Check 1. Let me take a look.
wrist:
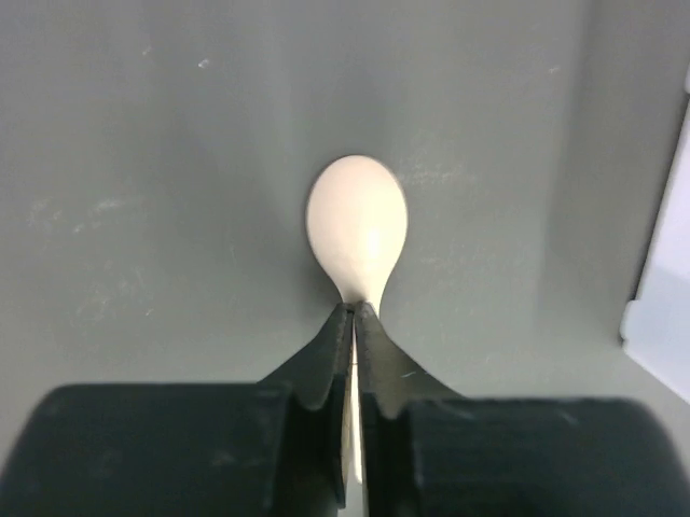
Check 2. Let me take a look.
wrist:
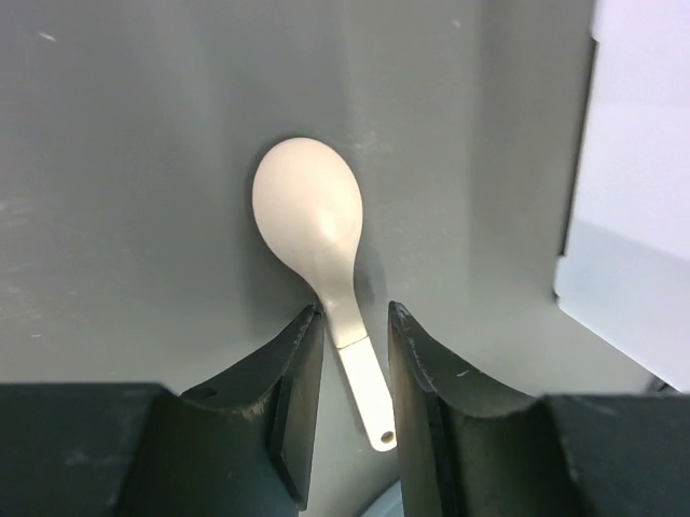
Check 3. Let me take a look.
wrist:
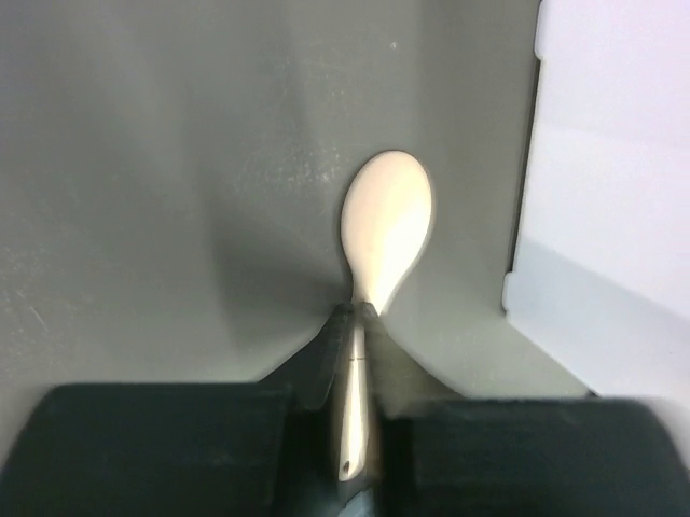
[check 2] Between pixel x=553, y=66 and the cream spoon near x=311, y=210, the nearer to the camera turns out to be the cream spoon near x=311, y=210.
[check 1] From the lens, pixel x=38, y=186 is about 4.7 inches away.
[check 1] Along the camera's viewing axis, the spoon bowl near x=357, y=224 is 5.3 inches out.
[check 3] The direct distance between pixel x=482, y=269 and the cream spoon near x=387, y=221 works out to 2.4 inches.
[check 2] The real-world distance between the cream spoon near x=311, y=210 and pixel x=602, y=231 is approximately 4.5 inches.
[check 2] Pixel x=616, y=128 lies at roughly 5.7 inches from the camera.
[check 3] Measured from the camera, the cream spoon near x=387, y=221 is 5.2 inches away.
